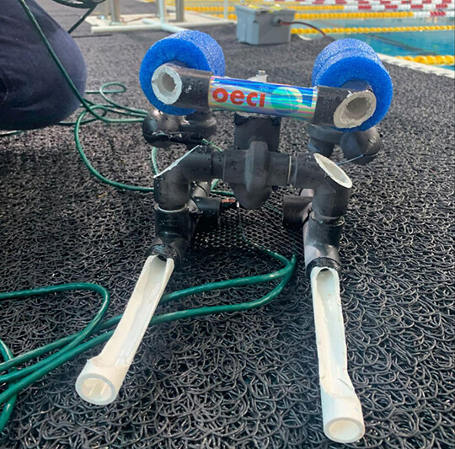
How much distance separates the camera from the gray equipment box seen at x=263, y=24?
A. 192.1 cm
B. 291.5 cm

B. 291.5 cm

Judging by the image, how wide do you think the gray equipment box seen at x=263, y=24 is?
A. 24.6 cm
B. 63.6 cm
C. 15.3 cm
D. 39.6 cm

A. 24.6 cm

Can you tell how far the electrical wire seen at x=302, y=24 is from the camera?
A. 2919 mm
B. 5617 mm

A. 2919 mm

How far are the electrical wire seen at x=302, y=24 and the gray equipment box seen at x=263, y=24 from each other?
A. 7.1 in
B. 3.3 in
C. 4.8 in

A. 7.1 in

